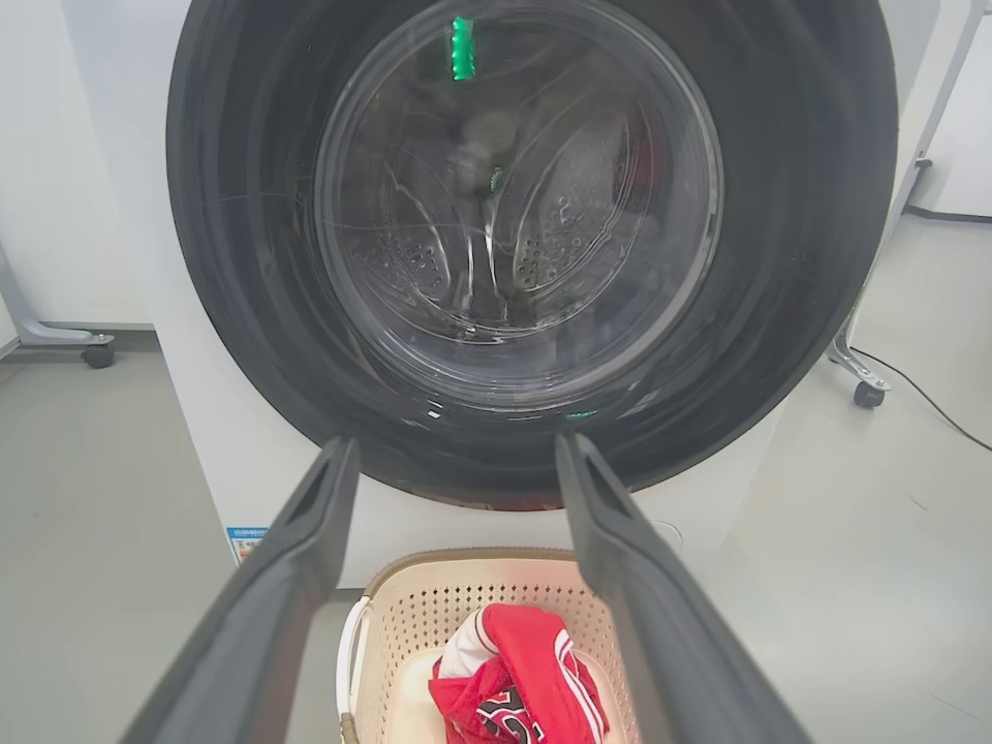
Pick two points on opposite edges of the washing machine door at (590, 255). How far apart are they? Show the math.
Real span ~ 43.2 cm
Edges: (183, 255), (873, 255)
Span in the image = 873 - 183 = 690 px
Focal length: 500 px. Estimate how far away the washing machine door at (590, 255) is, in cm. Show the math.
Depth = focal length * real span / span in the image = 500 * 43.2 / 690 = 31.3 cm
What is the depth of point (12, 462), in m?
0.750
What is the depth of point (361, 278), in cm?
39.9
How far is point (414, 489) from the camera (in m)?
0.418
